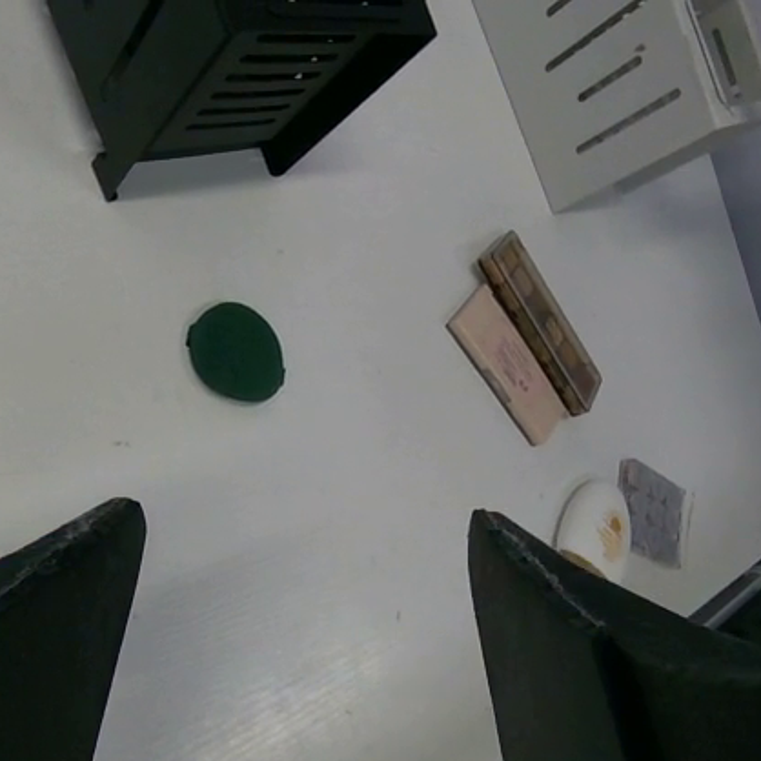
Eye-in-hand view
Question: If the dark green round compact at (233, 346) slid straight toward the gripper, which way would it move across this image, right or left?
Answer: right

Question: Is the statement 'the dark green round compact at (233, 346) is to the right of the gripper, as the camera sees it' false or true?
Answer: false

